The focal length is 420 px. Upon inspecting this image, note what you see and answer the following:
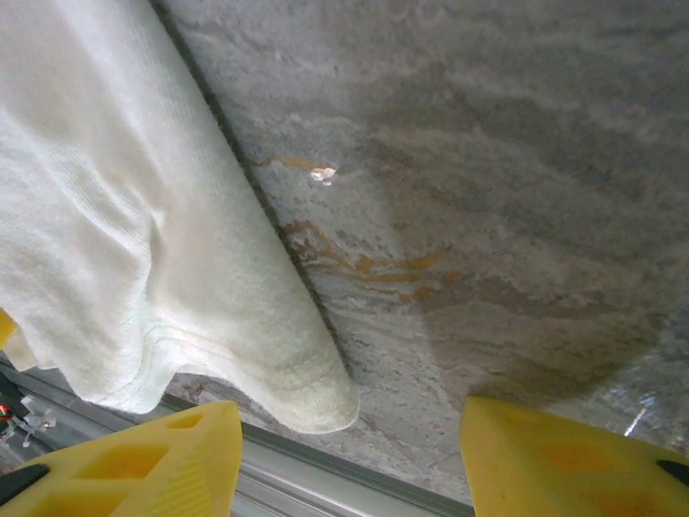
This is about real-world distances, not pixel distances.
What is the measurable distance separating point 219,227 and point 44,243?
6.1 centimetres

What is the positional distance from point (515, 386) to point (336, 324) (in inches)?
1.54

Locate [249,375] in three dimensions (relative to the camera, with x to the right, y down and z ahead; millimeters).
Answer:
(-23, 28, 101)

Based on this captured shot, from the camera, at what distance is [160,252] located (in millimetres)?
98

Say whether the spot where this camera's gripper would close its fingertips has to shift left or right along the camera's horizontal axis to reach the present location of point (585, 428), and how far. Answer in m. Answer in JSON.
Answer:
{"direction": "right", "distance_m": 0.041}

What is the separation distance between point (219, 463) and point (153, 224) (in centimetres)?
5.3

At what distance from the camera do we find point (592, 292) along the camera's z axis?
0.062 metres

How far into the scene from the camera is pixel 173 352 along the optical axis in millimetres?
126

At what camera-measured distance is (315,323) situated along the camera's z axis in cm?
9.1

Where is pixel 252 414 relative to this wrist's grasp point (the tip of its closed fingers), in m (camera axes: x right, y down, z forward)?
(-0.034, 0.019, 0.055)

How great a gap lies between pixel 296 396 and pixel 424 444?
0.127 ft

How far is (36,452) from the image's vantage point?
459 mm

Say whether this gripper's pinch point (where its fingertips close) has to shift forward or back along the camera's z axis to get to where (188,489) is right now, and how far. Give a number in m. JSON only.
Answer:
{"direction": "back", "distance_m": 0.027}

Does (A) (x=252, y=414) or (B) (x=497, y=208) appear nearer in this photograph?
(B) (x=497, y=208)

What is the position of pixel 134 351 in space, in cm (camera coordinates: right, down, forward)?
(-6.0, 2.6, 11.8)

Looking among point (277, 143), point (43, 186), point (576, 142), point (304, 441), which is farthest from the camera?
point (304, 441)

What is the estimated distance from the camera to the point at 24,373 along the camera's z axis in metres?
0.301

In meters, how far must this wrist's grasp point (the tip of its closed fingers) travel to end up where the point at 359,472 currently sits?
0.073

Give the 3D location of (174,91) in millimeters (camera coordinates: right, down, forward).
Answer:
(-29, -29, 72)

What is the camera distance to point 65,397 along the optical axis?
0.286 meters

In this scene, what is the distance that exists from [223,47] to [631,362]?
8.2 cm

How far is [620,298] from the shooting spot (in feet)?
0.200

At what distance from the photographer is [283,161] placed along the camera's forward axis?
74 millimetres

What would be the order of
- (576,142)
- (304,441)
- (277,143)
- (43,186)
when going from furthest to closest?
(304,441) → (43,186) → (277,143) → (576,142)

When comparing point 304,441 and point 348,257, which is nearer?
point 348,257

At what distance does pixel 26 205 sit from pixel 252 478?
6.09 inches
